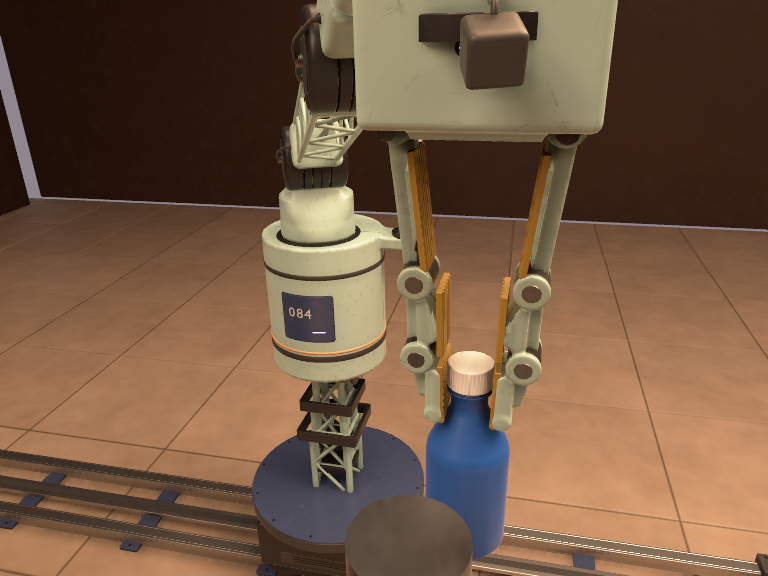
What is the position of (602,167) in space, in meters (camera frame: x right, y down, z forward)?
(1.631, -0.900, 4.553)

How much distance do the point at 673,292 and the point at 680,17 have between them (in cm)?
194.4

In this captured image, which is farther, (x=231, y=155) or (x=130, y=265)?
(x=231, y=155)

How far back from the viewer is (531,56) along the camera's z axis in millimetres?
272

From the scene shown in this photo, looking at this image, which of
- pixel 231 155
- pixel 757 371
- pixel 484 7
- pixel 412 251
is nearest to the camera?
pixel 484 7

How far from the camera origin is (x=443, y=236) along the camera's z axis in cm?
447.9

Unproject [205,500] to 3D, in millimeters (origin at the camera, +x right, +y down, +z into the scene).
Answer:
(-598, 712, 2043)

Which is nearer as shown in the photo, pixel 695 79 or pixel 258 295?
pixel 258 295

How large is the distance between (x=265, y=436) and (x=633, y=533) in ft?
4.352

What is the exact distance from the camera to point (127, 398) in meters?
2.613

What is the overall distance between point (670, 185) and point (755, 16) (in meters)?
1.181

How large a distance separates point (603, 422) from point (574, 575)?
2.652 feet

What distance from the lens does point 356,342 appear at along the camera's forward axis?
4.734ft

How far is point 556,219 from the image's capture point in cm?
33.1

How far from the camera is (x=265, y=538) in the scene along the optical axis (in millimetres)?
1665

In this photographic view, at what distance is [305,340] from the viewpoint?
142.1 centimetres

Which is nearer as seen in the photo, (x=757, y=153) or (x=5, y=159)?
(x=757, y=153)

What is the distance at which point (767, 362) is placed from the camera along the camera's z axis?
277.4 centimetres

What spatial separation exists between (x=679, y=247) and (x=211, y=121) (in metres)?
3.752

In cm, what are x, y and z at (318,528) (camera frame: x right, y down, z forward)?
(-16.9, 62.2, 157.7)

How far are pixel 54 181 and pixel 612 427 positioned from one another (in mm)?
5380

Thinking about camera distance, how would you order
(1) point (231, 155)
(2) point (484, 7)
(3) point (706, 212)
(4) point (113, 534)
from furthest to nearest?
(1) point (231, 155) → (3) point (706, 212) → (4) point (113, 534) → (2) point (484, 7)

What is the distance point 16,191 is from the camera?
536.9cm
